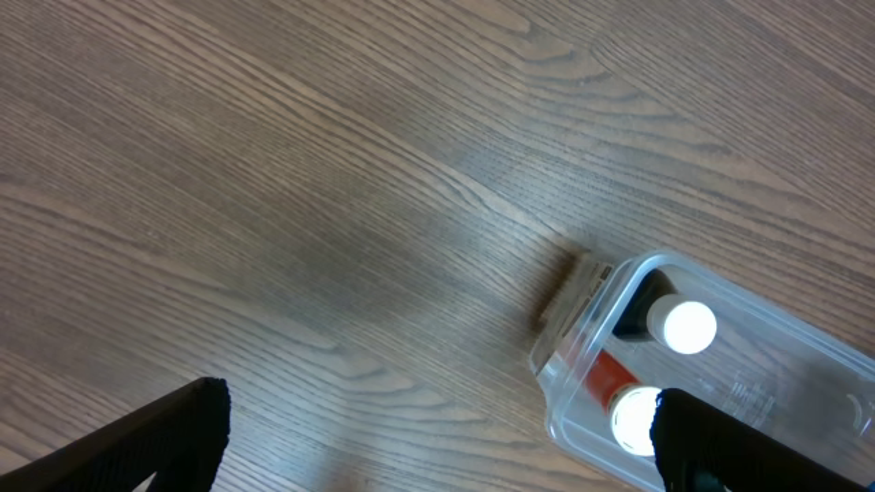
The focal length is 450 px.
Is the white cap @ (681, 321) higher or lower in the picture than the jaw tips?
In the picture, the white cap @ (681, 321) appears higher than the jaw tips.
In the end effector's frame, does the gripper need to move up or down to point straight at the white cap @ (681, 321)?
It's down.
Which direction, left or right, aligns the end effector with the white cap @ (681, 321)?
I'd say right.
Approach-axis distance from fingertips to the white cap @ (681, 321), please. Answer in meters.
Roughly 0.127 m ahead of the tips.
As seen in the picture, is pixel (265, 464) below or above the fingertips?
In the picture, pixel (265, 464) is below the fingertips.
